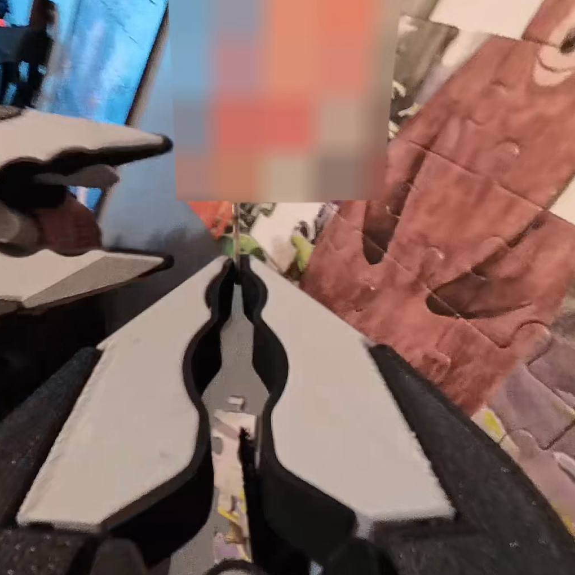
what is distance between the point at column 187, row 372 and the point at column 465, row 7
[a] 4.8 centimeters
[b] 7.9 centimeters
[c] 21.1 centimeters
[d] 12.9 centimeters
d
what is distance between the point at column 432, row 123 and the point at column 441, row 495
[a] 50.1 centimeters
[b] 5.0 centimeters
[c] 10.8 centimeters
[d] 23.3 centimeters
c
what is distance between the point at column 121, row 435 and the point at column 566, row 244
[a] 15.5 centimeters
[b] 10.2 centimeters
b
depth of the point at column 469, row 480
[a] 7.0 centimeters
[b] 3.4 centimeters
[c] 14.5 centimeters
a
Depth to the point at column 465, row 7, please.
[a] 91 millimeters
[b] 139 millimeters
b
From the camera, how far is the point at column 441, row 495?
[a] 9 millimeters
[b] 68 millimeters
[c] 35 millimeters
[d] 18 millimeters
b
